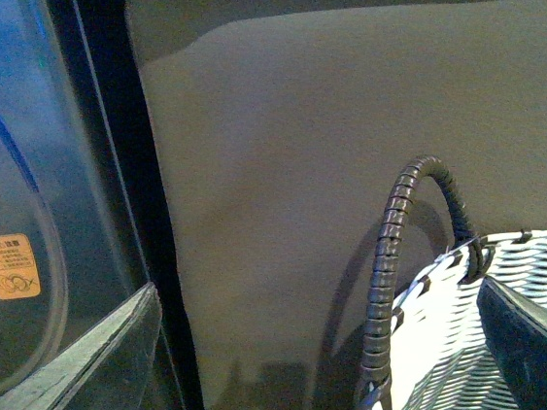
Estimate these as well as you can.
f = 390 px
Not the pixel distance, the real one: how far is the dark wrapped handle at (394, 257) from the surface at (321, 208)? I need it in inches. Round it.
~5 inches

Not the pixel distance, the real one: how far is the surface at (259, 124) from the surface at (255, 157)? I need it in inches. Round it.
~1 inch

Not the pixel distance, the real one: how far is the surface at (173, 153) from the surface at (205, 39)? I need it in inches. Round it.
~3 inches

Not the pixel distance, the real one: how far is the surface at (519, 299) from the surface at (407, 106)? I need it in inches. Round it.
~7 inches

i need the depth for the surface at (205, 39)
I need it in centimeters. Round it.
~23 centimeters

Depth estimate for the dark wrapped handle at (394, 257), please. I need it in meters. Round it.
~0.17 meters

